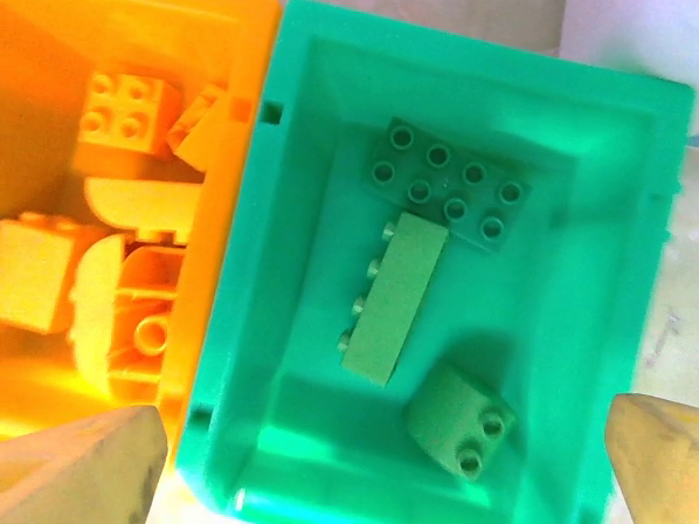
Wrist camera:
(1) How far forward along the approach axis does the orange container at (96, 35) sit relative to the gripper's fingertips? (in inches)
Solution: 4.4 in along the approach axis.
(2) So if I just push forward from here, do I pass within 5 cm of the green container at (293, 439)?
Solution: No.
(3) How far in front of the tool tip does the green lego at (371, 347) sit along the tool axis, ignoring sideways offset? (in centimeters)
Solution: About 6.9 cm, forward only.
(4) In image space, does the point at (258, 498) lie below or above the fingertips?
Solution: In the 2D image, the point at (258, 498) is below the fingertips.
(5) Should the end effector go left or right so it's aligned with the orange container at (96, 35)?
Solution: Should be left.
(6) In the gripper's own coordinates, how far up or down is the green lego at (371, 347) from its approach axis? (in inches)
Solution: Go 1.4 in down.
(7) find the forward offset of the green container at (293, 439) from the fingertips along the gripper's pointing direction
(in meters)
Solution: 0.075 m forward.
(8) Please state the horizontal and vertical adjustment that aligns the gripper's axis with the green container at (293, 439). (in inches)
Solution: Go 1.5 in left and 3.5 in down.
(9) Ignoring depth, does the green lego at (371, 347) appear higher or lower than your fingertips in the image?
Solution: The green lego at (371, 347) is higher in the image.
